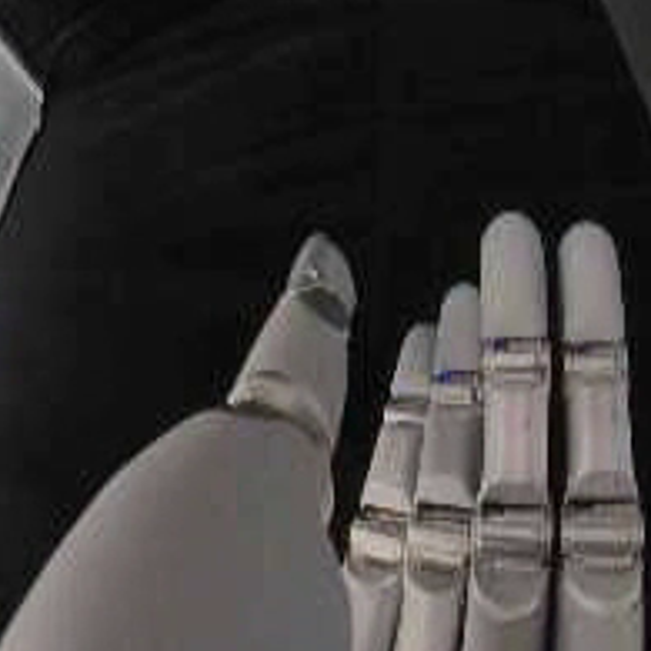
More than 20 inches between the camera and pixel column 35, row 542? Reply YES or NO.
YES
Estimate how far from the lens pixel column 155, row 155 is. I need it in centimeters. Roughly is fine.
107 centimeters
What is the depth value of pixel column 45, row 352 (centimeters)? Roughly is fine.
95 centimeters
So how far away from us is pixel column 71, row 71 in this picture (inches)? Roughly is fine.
54 inches
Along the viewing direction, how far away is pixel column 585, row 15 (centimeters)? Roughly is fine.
86 centimeters
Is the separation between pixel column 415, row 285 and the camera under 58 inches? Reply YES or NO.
YES
